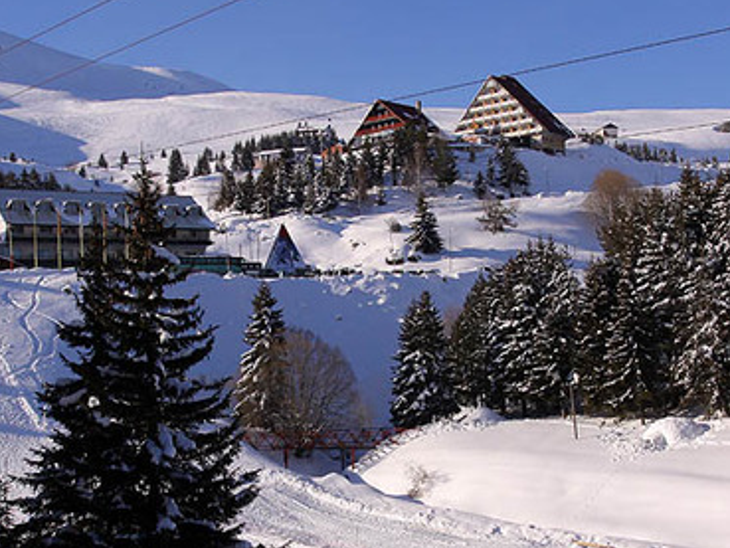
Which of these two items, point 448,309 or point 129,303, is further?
point 448,309

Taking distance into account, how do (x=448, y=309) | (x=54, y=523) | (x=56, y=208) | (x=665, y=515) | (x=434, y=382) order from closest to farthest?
(x=54, y=523), (x=665, y=515), (x=434, y=382), (x=448, y=309), (x=56, y=208)

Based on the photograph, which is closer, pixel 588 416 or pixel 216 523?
pixel 216 523

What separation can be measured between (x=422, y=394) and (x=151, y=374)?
120ft

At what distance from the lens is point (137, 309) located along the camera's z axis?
1446 cm

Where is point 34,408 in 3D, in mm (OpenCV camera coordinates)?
(-15906, 6654, 41784)

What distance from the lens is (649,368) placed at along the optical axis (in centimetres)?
4092

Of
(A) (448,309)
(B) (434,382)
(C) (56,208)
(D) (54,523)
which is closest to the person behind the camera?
(D) (54,523)

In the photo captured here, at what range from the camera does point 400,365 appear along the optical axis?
178ft

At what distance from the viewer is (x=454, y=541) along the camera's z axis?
28.8m

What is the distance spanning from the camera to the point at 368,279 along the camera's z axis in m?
72.1

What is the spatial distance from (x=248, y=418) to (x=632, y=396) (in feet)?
66.5

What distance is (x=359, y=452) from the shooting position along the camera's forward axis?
1804 inches

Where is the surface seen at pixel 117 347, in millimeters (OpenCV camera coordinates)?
(-4051, 1254, 14232)

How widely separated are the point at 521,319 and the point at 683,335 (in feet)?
32.3

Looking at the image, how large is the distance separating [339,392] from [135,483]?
3513 cm

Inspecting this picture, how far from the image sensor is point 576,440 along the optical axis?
3848 centimetres

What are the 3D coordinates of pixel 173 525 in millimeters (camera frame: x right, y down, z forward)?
(-2951, 3906, 12936)

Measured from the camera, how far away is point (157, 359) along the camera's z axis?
1405 cm

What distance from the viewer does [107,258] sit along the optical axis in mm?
15164

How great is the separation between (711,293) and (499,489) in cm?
1350

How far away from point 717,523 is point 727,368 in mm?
11337

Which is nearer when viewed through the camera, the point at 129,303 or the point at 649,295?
the point at 129,303
